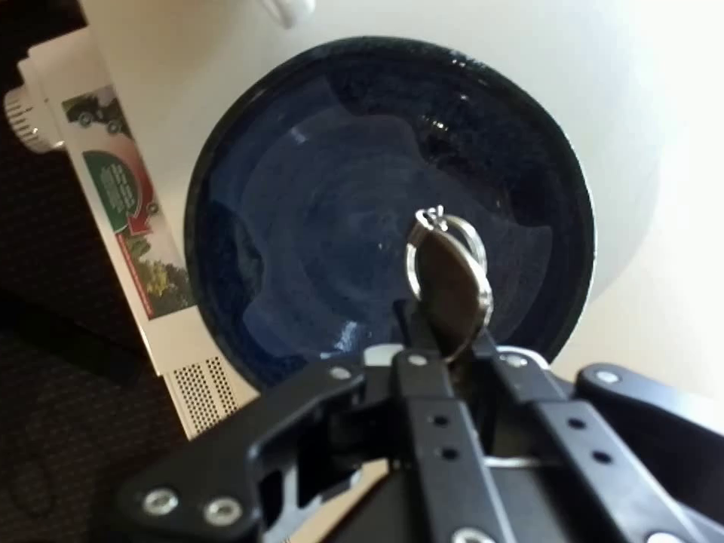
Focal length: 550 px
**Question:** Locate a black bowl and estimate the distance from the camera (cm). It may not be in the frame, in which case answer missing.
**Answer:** (332, 219), 30.2 cm

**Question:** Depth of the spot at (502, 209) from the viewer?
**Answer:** 29.4 cm

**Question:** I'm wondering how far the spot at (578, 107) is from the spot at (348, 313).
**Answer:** 17.0 cm

